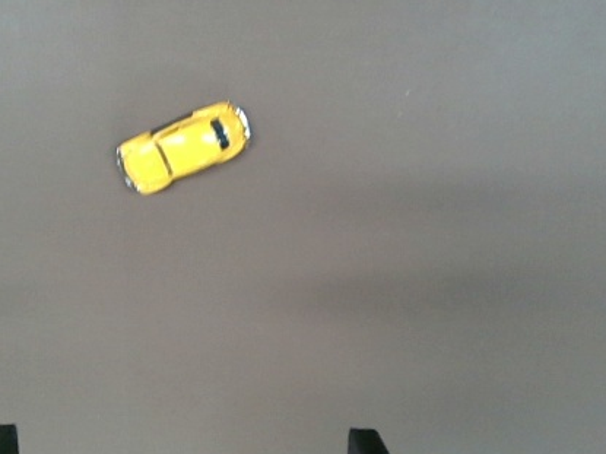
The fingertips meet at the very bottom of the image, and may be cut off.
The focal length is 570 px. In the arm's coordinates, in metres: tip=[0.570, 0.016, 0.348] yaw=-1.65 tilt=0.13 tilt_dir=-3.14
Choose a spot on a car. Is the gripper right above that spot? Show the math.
Car: at (208, 137)
Where the gripper would land: (204, 206)
Gap right in the image ≈ 0.004 m
Gap up in the image ≈ 0.064 m
Image right, in the arm's axes = (cos(yaw), sin(yaw)) = (cos(-1.65), sin(-1.65)) = (-0.079, -0.997)
Image up, in the arm's axes = (-sin(yaw), cos(yaw)) = (0.997, -0.079)
Move = gap right × image right + gap up × image up = 0.004 × (-0.079, -0.997) + 0.064 × (0.997, -0.079) = (0.063, -0.009) m
Goal = tip + move = (0.570, 0.016) + (0.063, -0.009) = (0.633, 0.007) m
Length of the move = √(0.063² + (-0.009)²) = 0.064 m
Lined up (within 0.02 m)? 0.064 ≥ 0.02, so no
